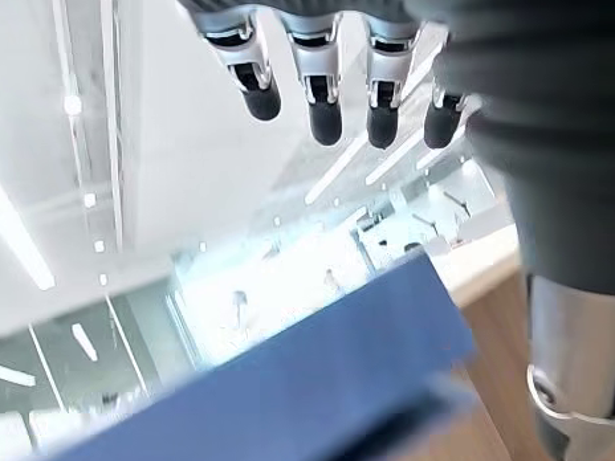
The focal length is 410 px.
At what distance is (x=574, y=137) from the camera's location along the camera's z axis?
0.152 ft

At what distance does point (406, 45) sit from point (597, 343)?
0.110 metres

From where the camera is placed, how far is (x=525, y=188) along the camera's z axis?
54 millimetres

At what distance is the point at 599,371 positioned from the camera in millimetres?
60

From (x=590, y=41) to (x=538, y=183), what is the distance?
17 millimetres

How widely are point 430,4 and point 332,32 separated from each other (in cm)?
7.7

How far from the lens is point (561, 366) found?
0.211ft

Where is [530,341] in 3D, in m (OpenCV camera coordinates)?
(0.041, 0.020, 0.072)

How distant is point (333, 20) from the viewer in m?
0.104

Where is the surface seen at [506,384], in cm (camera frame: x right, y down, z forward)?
(29.0, 22.6, 57.2)

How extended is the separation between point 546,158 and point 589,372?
0.037m

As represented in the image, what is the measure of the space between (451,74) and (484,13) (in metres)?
0.010

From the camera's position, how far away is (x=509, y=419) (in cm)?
57.7

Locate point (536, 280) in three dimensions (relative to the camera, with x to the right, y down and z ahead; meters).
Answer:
(0.036, 0.008, 0.062)

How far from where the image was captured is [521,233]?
61 millimetres

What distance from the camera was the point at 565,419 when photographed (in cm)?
6.8

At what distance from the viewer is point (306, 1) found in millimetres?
89
